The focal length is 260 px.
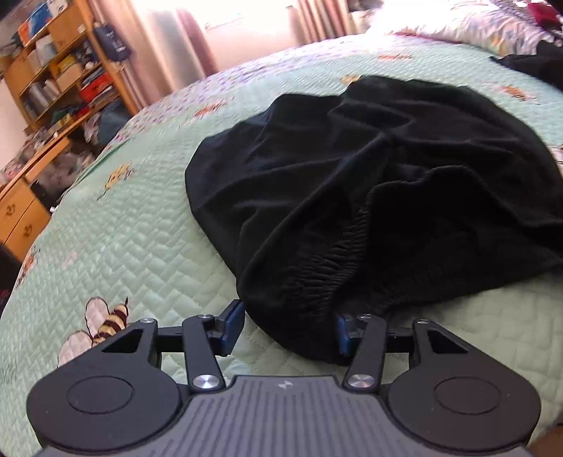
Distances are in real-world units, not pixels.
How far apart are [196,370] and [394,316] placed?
11.6cm

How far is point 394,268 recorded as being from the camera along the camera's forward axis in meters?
0.141

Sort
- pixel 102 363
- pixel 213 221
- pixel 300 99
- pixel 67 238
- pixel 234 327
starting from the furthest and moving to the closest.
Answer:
pixel 67 238
pixel 300 99
pixel 213 221
pixel 234 327
pixel 102 363

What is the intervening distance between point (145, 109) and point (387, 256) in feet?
5.410

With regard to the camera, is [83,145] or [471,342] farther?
[83,145]

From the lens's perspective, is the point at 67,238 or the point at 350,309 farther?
the point at 67,238

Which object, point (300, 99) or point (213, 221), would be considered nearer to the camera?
point (213, 221)

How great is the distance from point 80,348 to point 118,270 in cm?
10.8

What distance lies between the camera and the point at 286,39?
195.3 cm

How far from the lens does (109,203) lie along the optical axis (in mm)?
421

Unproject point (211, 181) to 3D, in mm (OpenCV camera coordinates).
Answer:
(-84, -69, 288)

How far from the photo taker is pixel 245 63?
1253 mm

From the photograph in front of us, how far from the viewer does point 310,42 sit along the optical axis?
192.0 centimetres

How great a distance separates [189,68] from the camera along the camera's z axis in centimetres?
181.9

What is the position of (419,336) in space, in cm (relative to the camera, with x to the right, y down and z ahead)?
(4.6, 3.2, 7.7)

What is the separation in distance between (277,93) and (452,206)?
0.543m

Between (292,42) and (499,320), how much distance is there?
2700 millimetres

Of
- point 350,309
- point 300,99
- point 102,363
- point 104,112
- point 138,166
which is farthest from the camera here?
point 104,112

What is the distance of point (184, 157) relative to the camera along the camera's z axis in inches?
16.99

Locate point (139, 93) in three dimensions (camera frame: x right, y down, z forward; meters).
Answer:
(-1.251, -1.283, 1.744)

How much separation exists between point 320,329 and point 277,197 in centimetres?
11.2

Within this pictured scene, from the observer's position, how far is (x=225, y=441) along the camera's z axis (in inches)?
1.58

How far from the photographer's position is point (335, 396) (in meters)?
0.054
